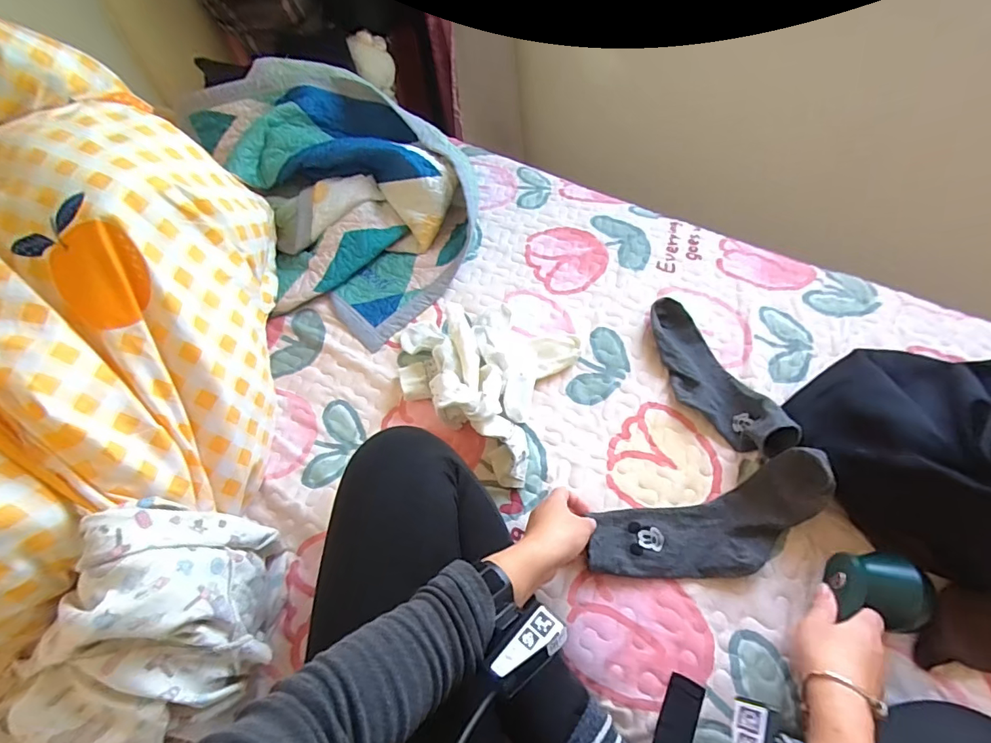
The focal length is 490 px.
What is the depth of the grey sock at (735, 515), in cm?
52.8
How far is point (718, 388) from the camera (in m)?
0.578
